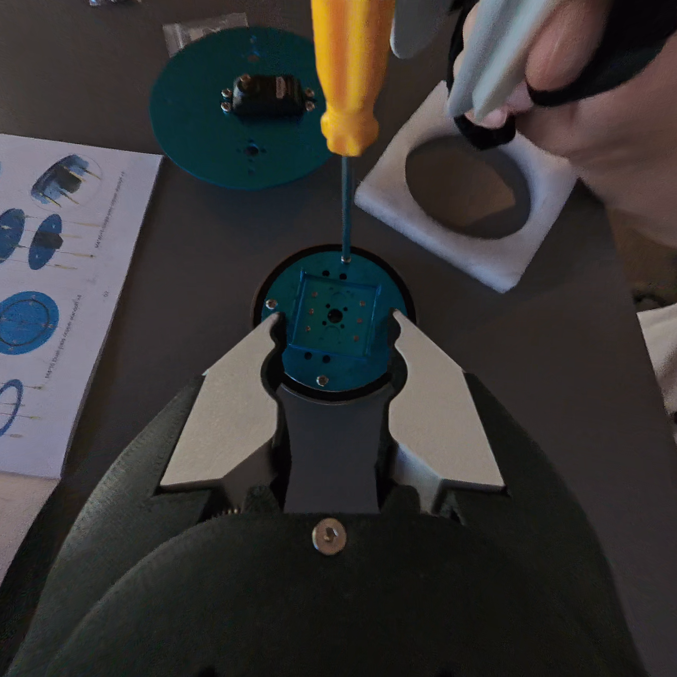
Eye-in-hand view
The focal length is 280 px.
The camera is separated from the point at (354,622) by 0.041 m.
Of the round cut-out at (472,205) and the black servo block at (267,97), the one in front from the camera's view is the black servo block.
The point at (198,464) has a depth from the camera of 0.066 m.
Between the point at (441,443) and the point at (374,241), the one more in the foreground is the point at (441,443).
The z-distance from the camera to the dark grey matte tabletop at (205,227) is 0.189 m.
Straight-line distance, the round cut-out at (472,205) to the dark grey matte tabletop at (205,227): 0.184 m.
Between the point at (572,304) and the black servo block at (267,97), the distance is 0.227 m.
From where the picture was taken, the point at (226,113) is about 0.171 m away.
